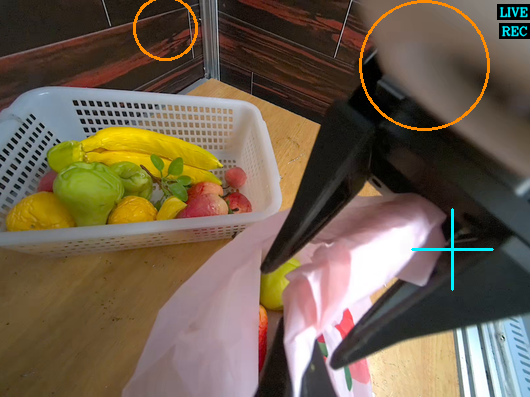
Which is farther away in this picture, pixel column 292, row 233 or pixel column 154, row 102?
pixel column 154, row 102

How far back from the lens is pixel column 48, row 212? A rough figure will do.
about 29 centimetres

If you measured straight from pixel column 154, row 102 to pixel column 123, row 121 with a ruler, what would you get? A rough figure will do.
about 6 centimetres

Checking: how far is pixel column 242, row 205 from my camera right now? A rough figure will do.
about 36 centimetres

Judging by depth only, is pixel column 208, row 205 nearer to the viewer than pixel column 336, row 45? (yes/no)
yes

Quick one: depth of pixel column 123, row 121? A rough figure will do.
about 43 centimetres

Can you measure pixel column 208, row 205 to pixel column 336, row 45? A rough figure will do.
about 49 centimetres

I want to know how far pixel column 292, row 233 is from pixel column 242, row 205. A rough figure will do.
about 27 centimetres

